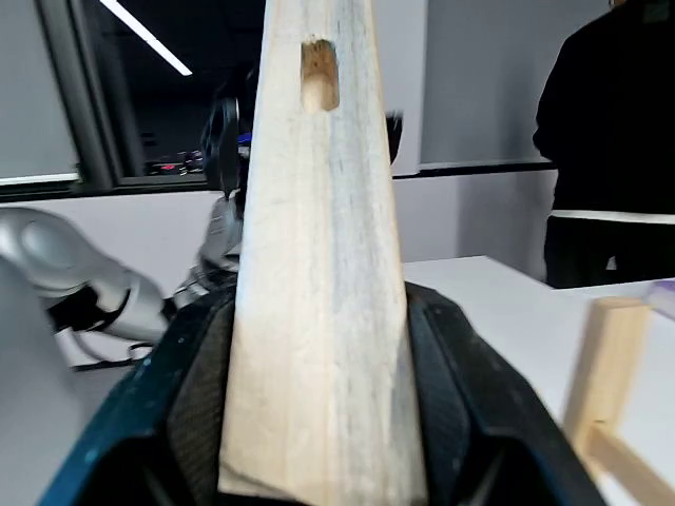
Query: Work out how far the spot at pixel (282, 97) is from the spot at pixel (126, 388). (Unit: cm) Round it. Number only.
Result: 9
Query: Which of these is closer to the viewer: the spot at pixel (282, 97) or the spot at pixel (373, 380)?
Result: spot at pixel (373, 380)
Query: Compute the depth of the spot at pixel (354, 120) in camera coordinates. (Unit: cm) Round it. Number only.
Result: 10
